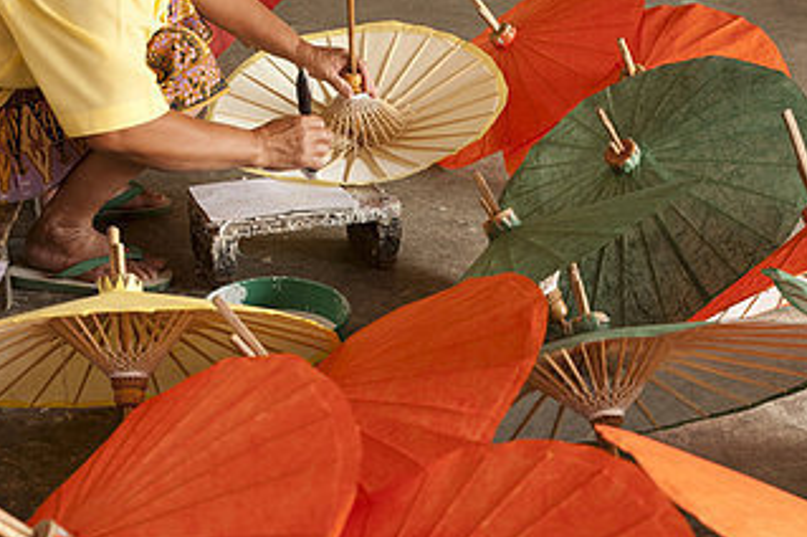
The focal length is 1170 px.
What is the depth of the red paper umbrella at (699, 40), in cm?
226.6
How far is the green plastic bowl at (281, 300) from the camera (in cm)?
229.5
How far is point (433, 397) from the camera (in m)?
1.317
